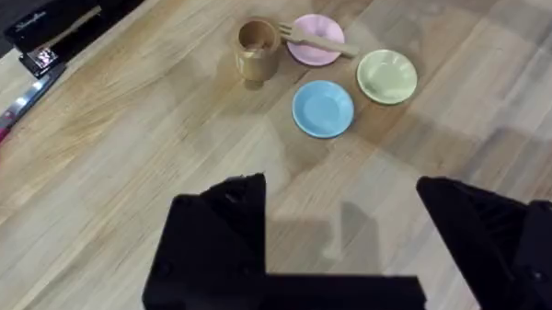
The distance from the camera to the point at (476,163) comes out to 43.4 centimetres.
Relative to the point at (361,186), the point at (519,20) is further back by 8.5 centimetres.
The estimated distance from the small pink plate near (312,56) to the point at (519,20) is 31.5 centimetres.
The scene depth at the small pink plate near (312,56) is 45.4 centimetres.
